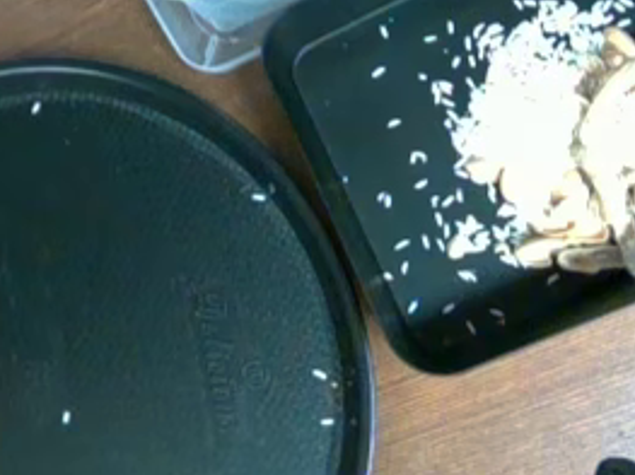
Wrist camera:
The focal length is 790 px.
What's the distance from my viewpoint to the food scraps at [628, 150]?
Options: 28.1 in | 15.0 in | 8.0 in | 52.5 in
-> 15.0 in
Give me the depth of the spot at pixel [269, 145].
Options: 30.7 in | 109.8 in | 16.2 in | 58.0 in
-> 16.2 in
Estimate the distance between the camera and the spot at pixel [276, 331].
Options: 95.1 in | 16.0 in | 28.9 in | 52.5 in
-> 16.0 in
Work out how far the spot at pixel [92, 237] is from the camera's viewpoint.
Options: 16.4 in | 5.5 in | 9.5 in
-> 16.4 in
What depth would a depth sensor at the camera report for the spot at pixel [300, 355]?
Options: 15.9 in | 10.5 in
-> 15.9 in
Quick one: depth of the spot at pixel [563, 172]?
Options: 26.7 in | 46.7 in | 15.3 in | 8.7 in
-> 15.3 in
Tell me how far into the scene the spot at pixel [47, 172] sits, measured from the camera.
Options: 16.6 in | 7.7 in
-> 16.6 in
What's the z-distance of the spot at pixel [344, 353] from the camera?
Options: 3.3 in | 7.2 in | 15.6 in | 33.7 in
-> 15.6 in
